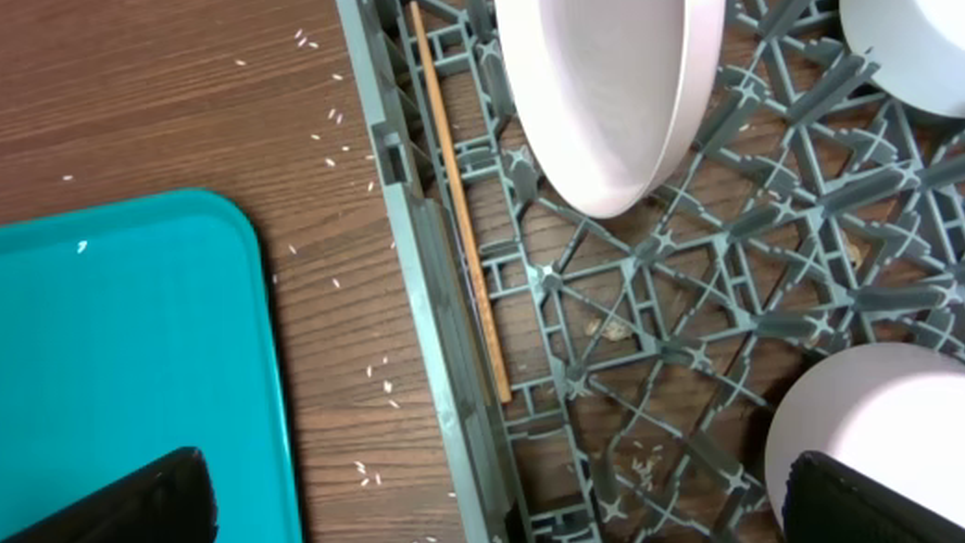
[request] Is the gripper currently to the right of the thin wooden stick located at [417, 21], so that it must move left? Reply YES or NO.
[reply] YES
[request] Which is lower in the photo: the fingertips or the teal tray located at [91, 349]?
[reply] the fingertips
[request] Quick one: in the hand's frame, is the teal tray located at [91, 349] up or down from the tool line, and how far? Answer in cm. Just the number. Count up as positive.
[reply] -13.9
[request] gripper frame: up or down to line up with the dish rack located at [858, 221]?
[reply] down
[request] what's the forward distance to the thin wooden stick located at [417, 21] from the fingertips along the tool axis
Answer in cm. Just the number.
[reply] 31.2
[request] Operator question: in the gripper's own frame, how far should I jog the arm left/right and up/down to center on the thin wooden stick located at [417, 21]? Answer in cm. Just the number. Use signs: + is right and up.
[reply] [-4.9, 5.4]
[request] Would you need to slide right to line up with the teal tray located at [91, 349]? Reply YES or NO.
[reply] NO
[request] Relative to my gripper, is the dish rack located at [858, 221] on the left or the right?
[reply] right
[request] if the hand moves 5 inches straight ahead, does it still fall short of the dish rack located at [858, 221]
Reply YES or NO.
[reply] YES
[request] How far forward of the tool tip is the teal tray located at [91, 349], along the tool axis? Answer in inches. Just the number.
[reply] 9.9
